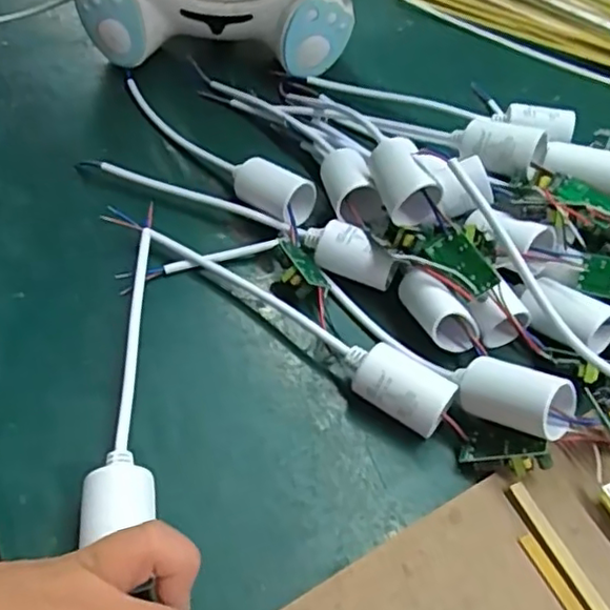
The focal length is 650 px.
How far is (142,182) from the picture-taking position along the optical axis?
1.293ft

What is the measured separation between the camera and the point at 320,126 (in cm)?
44.1

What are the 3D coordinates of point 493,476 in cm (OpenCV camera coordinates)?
(8.5, 7.7, 29.2)

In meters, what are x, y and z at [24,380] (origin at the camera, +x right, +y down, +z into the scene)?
(-0.133, 0.036, 0.307)

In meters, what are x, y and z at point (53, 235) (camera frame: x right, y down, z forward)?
(-0.144, -0.040, 0.371)

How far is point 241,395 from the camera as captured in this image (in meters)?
0.315

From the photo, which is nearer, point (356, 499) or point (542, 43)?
point (356, 499)

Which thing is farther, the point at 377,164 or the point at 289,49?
the point at 289,49

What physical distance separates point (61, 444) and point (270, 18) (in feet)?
1.096

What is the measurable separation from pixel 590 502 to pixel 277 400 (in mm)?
149

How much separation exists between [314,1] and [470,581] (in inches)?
14.66

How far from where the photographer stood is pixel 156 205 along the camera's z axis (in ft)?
1.286

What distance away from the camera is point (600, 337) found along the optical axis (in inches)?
13.02

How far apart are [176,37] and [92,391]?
30.1cm

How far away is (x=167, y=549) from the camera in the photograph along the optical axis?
0.219 metres

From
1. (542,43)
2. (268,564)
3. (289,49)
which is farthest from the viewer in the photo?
(542,43)

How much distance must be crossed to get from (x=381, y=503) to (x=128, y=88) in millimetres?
334

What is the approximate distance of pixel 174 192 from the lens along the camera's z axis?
1.280 ft

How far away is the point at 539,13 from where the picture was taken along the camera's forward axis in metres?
0.562

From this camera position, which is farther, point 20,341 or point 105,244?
point 105,244

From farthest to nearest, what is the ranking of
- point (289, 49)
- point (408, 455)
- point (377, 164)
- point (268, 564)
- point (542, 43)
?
point (542, 43), point (289, 49), point (377, 164), point (408, 455), point (268, 564)

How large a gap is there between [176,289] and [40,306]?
0.070 metres

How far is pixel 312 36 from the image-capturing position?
0.455m
